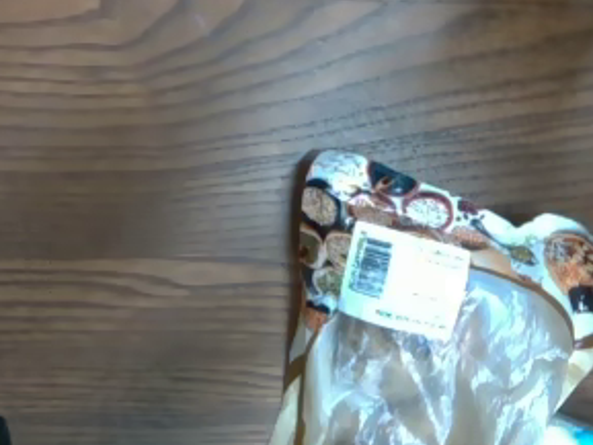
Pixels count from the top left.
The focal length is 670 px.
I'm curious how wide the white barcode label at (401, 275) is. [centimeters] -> Approx. 4.9 centimeters
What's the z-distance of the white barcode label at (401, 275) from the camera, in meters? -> Approx. 0.271 meters
